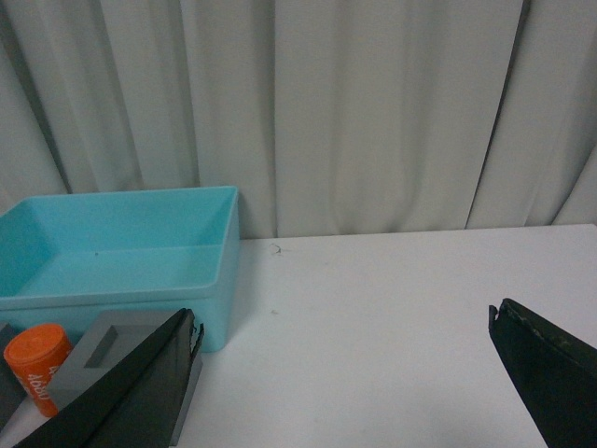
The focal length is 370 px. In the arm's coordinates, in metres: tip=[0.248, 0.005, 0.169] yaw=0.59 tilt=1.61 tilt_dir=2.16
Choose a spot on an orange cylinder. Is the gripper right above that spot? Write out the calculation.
Orange cylinder: pixel (35, 352)
Spot straight below the gripper: below the picture
Gap right in the picture ≈ -0.246 m
Gap up in the picture ≈ 0.156 m
Picture right, in the arm's axes = (cos(yaw), sin(yaw)) = (cos(0.59), sin(0.59)) = (0.831, 0.556)
Picture up, in the arm's axes = (-sin(yaw), cos(yaw)) = (-0.556, 0.831)
Move = gap right × picture right + gap up × picture up = -0.246 × (0.831, 0.556) + 0.156 × (-0.556, 0.831) = (-0.291, -0.007) m
Goal = tip + move = (0.248, 0.005) + (-0.291, -0.007) = (-0.043, -0.002) m
Distance to move = √((-0.291)² + (-0.007)²) = 0.291 m
Lined up (within 0.02 m)? 0.291 ≥ 0.02, so no
